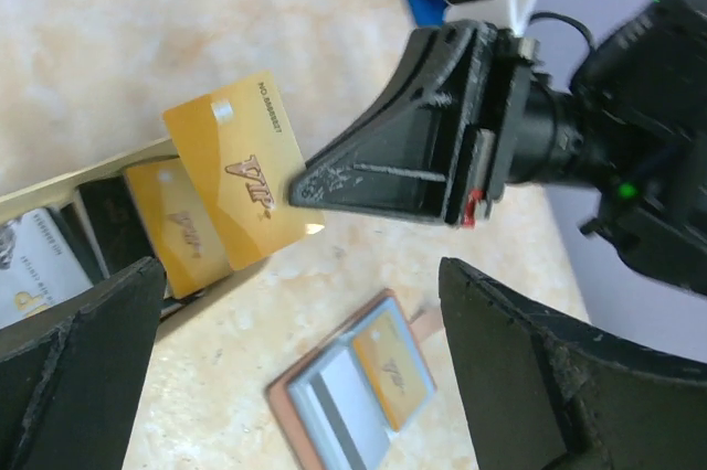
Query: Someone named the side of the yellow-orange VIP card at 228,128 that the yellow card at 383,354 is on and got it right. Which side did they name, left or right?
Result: right
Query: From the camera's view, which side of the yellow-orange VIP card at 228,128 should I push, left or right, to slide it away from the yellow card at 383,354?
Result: right
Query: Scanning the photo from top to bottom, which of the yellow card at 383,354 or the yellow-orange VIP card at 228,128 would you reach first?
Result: the yellow-orange VIP card
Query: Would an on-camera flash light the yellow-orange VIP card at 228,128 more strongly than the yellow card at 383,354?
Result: yes
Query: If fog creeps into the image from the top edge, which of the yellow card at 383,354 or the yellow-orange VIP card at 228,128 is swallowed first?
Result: the yellow-orange VIP card
